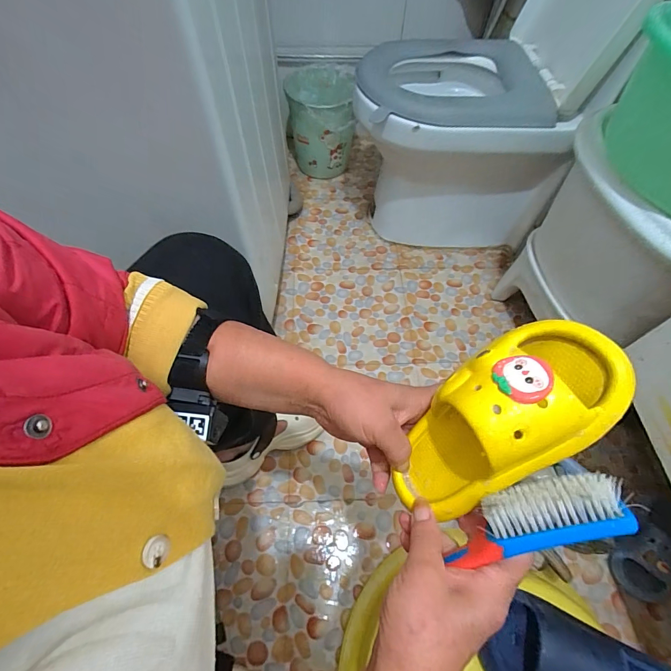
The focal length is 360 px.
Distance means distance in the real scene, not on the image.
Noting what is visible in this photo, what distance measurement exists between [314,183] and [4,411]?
46.55 inches

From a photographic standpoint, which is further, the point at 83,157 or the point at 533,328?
the point at 83,157

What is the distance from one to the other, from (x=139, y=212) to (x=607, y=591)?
102.8 centimetres

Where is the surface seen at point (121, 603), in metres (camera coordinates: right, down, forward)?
(-0.102, 0.128, 0.174)

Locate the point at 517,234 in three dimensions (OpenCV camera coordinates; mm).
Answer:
(525, -292, 1053)

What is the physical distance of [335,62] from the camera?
1108 millimetres

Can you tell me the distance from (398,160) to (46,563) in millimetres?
906

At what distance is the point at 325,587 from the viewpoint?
2.116 ft

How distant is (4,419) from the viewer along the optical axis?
15.1 centimetres

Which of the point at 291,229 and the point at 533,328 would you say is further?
the point at 291,229

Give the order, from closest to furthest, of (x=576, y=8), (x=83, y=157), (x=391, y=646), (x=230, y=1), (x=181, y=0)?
(x=391, y=646) < (x=181, y=0) < (x=83, y=157) < (x=230, y=1) < (x=576, y=8)

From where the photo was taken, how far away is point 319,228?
110.3 centimetres

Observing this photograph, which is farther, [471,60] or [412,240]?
[412,240]

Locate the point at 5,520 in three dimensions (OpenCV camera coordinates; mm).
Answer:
(-131, 73, 144)

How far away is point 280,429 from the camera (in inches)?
28.03

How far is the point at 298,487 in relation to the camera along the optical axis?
733mm

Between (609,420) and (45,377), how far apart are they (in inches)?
12.64

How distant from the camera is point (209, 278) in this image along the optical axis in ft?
1.346

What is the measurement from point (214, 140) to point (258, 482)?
608 millimetres

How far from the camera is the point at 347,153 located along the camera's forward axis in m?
1.171

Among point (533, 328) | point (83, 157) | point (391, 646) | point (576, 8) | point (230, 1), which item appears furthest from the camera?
point (576, 8)

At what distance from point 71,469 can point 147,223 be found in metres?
0.521

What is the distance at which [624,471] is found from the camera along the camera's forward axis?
76.3cm
